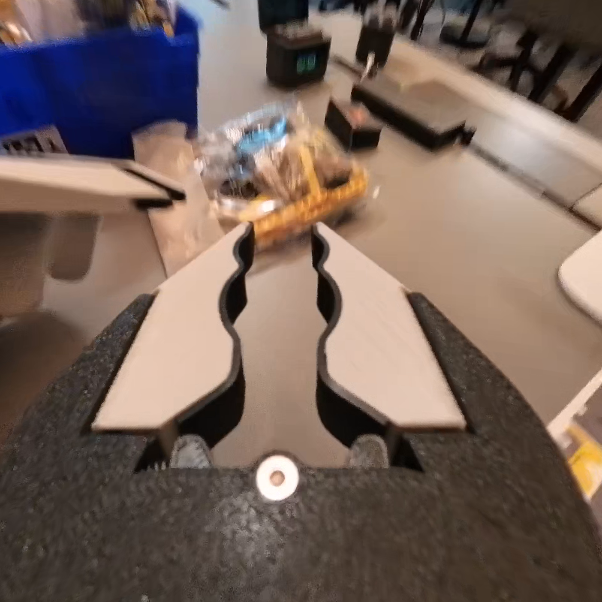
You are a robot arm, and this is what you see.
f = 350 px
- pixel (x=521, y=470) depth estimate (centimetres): 6.2
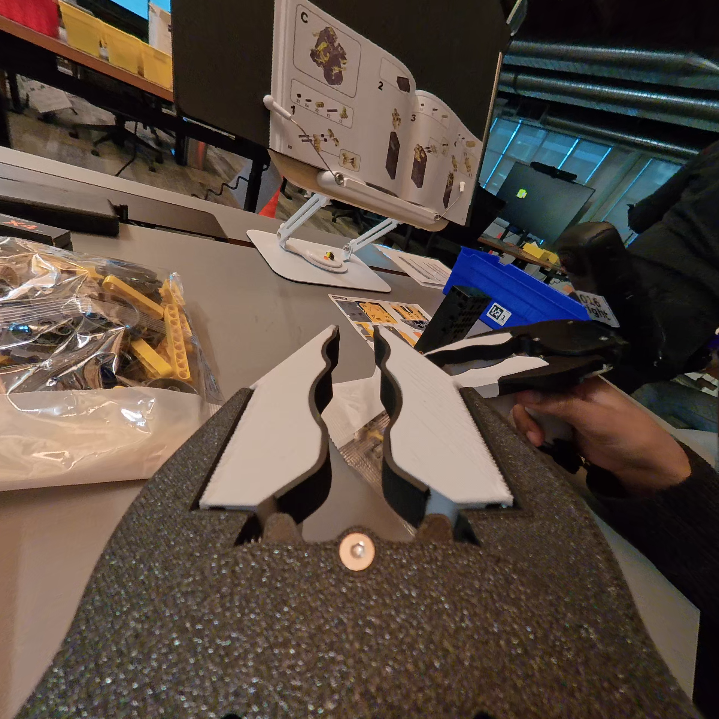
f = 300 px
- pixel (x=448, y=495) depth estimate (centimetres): 6.5
